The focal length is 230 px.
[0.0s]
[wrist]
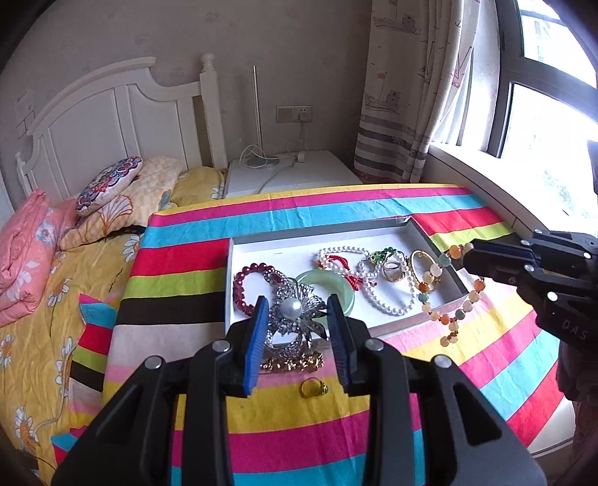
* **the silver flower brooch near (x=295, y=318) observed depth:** 0.12m
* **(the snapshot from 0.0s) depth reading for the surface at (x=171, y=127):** 0.86m
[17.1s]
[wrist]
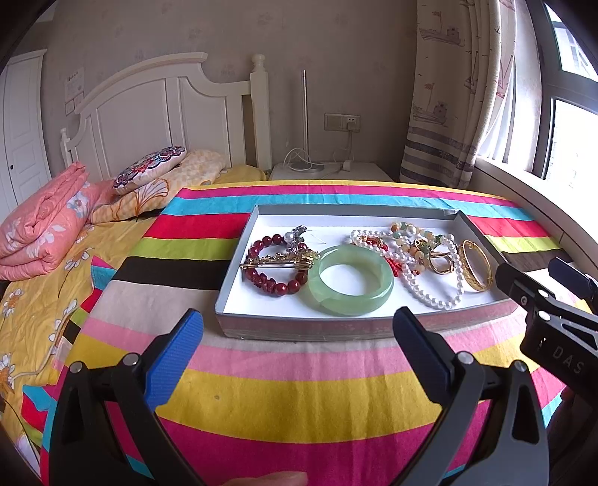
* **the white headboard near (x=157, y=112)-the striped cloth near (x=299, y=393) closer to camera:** The striped cloth
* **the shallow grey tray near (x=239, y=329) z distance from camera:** 0.16m
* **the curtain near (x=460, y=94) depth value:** 0.54m
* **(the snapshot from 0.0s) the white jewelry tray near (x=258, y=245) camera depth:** 0.33m
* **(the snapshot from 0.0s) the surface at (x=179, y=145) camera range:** 0.93m
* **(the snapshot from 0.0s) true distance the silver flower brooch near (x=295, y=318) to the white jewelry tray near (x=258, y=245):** 0.23m
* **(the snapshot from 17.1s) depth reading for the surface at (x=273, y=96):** 0.91m
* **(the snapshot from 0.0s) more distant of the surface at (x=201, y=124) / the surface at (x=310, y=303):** The surface at (x=201, y=124)
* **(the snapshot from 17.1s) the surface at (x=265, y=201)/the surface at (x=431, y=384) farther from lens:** The surface at (x=265, y=201)
